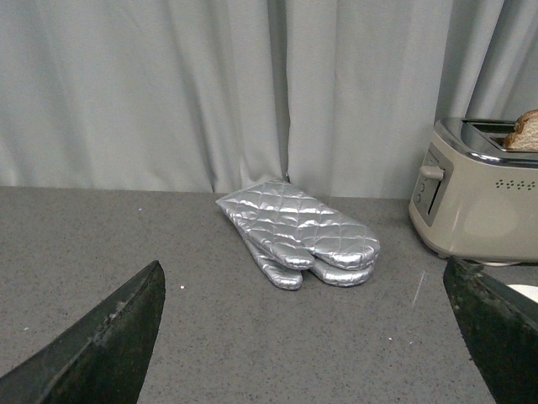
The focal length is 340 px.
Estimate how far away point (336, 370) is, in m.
0.373
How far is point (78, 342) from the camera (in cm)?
6.6
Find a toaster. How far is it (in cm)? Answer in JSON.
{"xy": [473, 205], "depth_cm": 46.9}
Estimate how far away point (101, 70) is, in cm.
56.5
